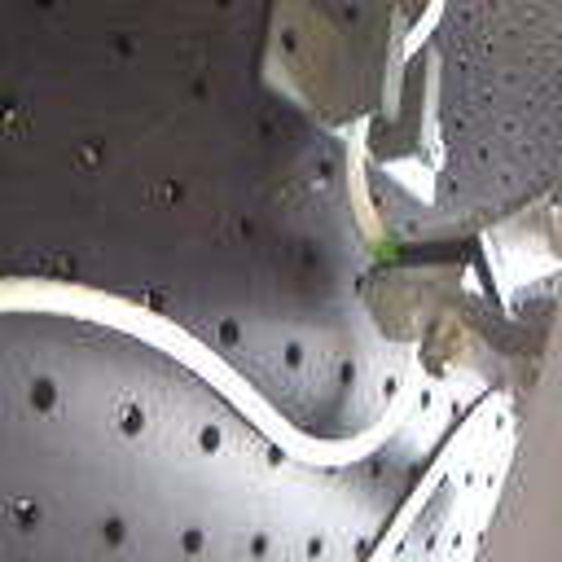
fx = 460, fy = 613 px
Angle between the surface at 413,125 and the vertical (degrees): 8
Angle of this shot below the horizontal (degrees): 55
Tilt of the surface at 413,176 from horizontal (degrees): 1
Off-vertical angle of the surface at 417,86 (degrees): 6
